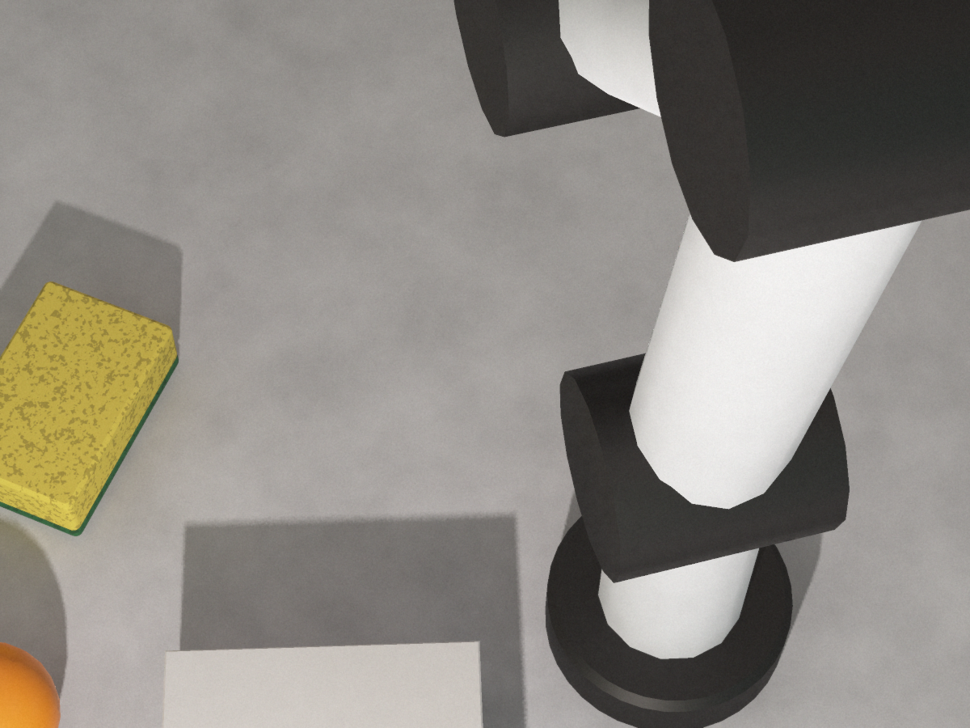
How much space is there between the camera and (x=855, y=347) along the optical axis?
1142 mm

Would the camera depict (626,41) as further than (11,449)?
No

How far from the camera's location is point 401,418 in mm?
1119

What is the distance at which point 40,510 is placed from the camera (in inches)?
42.15

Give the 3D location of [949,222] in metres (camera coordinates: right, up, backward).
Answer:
(0.252, 0.077, -1.182)

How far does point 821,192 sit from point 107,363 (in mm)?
592

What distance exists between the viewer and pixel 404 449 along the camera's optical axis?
1.110 m

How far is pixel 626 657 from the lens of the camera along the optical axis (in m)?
1.019

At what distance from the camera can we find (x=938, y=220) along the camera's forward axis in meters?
1.182

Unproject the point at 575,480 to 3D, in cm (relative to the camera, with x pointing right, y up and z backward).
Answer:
(3.9, -5.0, -93.7)

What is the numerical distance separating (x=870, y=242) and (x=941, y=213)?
0.036 meters

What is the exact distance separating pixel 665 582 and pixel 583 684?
10.4 cm

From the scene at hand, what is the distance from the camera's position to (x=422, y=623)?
1.064m

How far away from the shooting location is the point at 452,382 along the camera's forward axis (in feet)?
3.706

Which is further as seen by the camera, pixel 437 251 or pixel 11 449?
pixel 437 251

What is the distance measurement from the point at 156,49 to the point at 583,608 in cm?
42.6

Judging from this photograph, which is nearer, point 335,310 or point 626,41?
point 626,41
